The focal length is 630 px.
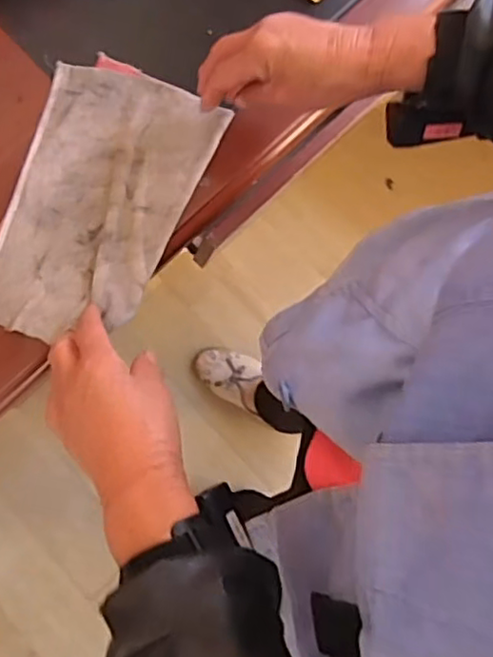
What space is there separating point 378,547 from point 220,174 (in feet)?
1.14

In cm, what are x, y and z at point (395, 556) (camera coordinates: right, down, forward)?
(5.1, 8.0, 26.7)

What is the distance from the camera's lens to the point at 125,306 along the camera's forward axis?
0.50 m

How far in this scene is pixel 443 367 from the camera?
0.28 metres

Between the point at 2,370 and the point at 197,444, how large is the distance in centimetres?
77.0

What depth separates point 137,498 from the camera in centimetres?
37.2

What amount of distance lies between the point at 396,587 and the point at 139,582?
135 mm

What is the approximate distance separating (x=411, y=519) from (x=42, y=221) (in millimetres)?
362

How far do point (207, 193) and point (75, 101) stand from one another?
142mm

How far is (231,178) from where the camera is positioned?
1.799 ft

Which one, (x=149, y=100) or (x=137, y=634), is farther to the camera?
(x=149, y=100)

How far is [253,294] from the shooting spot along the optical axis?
4.296 feet

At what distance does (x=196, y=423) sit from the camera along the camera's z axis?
123.2cm

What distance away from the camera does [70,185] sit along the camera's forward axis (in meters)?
0.51

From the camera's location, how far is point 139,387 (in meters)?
0.41

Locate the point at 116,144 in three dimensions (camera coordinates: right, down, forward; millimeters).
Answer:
(-110, -157, 508)

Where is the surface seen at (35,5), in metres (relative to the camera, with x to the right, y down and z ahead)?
(-0.203, -0.314, 0.545)

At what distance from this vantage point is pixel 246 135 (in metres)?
0.54

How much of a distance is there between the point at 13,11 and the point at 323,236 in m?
0.86
